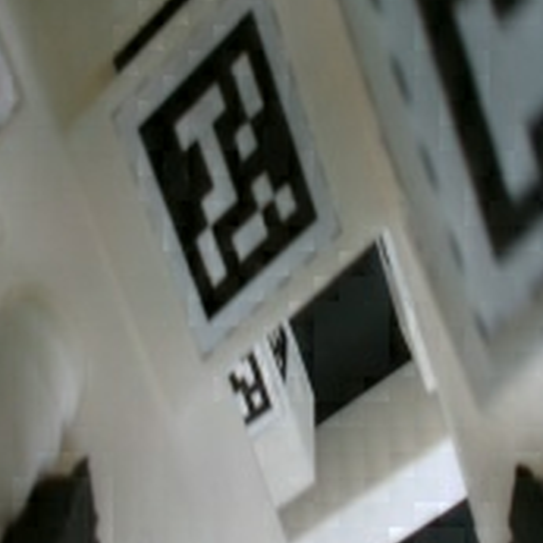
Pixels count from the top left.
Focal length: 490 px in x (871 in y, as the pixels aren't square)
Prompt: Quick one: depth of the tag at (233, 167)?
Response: about 3.2 in

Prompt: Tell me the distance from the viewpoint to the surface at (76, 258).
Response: about 3.2 in

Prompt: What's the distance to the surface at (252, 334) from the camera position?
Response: about 3.5 in

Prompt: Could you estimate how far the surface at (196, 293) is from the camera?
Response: about 3.4 in

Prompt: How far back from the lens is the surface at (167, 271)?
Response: about 3.4 in

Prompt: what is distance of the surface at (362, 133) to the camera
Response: about 3.2 in

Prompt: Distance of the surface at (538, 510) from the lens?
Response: about 3.0 in

